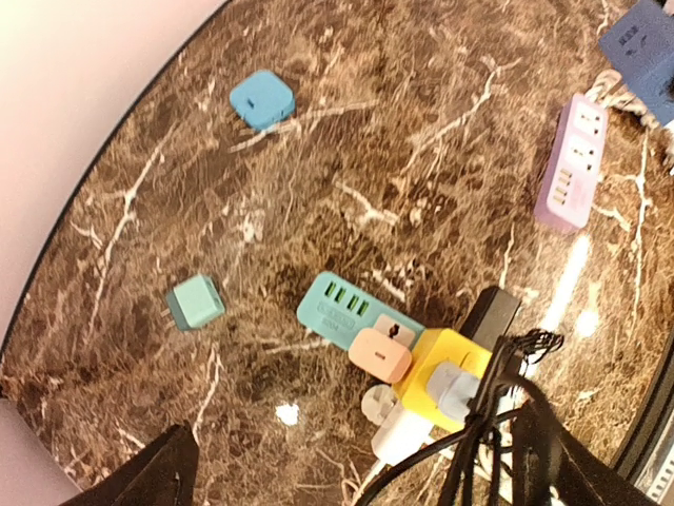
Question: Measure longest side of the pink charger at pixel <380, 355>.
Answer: It measures roughly 4.2 cm.

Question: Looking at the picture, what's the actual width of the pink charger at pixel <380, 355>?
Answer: The pink charger at pixel <380, 355>: about 2.8 cm.

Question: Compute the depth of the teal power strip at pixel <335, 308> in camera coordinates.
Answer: Estimated at 29.5 cm.

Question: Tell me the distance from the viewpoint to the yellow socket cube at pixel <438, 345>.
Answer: It's about 22.3 cm away.

